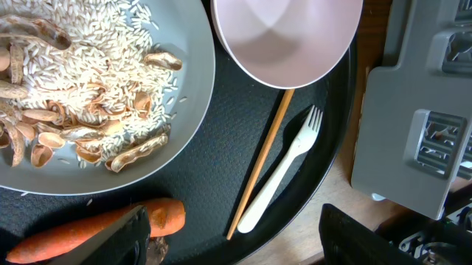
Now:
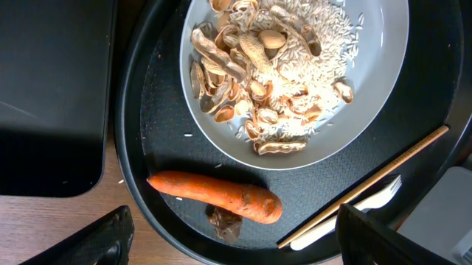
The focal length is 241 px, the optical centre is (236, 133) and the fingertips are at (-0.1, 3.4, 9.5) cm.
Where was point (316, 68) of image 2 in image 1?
[88, 58]
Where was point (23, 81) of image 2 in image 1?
out of view
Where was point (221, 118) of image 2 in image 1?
[43, 160]
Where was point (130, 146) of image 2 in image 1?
out of view
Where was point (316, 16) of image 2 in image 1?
[49, 1]
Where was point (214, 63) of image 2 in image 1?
out of view
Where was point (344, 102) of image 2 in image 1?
[176, 70]
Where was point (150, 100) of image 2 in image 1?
out of view
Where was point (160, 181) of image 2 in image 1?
[16, 255]
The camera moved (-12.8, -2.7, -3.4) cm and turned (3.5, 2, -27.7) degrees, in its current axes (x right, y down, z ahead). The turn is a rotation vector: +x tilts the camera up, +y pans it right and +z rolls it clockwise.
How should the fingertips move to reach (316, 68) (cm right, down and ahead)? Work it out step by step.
Same point in image 1: (88, 58)
Lens distortion: small
With the camera's turn undone = (88, 58) rotated by (-3.5, -2, 27.7) degrees = (129, 11)
Parallax in x = 129 - 316 = -187 px
Pixels from centre = 129 - 236 = -107 px
Depth = (focal length · move right - pixels from centre · move ahead) / parallax = (241 · (-12.8) - (-107) · (-3.4)) / (-187) = (-3084.8 - 363.8) / (-187) = -3448.6 / (-187) = 18.4 cm
Right of the camera = (x - centre x) · depth / focal length = (316 - 236) · 18.4 / 241 = 6.1 cm
Down from the camera = (y - centre y) · depth / focal length = (68 - 133) · 18.4 / 241 = -5.0 cm
From the fingertips = (right, down, depth) - fingertips = (6.1, -5.0, 18.4) - (-0.1, 3.4, 9.5) = (6.2, -8.4, 8.9) cm
Between the fingers? no
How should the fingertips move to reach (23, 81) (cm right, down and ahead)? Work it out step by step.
Same point in image 1: out of view, so can't triangulate
Depth by eye ≈ 16.1 cm
Right of the camera ≈ -14.4 cm
Down from the camera ≈ -3.5 cm
From the fingertips = (right, down, depth) - fingertips = (-14.4, -3.5, 16.1) - (-0.1, 3.4, 9.5) = (-14.3, -6.9, 6.6) cm
Between the fingers? no
